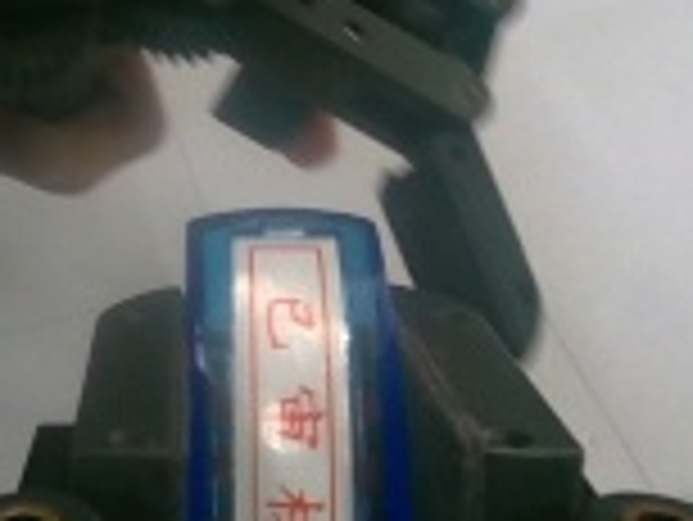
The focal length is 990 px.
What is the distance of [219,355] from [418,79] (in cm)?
9.6

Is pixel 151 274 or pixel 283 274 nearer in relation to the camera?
pixel 283 274

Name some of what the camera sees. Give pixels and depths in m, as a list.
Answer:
- blue translucent rectangular stamp (296, 455): 0.083 m

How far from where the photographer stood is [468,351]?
0.302ft

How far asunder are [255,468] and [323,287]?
0.018m

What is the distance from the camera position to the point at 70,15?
0.516 feet

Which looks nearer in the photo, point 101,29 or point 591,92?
point 101,29

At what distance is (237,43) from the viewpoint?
0.169 m

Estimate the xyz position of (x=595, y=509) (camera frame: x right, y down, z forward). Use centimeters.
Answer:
(1.8, 1.9, 7.6)

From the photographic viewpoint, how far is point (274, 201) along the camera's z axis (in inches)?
14.16

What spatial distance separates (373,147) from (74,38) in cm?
22.6

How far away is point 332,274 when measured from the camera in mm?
90

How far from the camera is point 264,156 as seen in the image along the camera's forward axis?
0.378 meters

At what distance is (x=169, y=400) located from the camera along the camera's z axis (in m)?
0.080

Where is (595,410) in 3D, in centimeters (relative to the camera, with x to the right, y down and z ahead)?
(7.2, 4.5, 30.4)

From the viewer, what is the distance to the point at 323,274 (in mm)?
90

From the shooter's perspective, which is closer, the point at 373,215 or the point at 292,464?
the point at 292,464

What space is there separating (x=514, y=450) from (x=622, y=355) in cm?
25.3
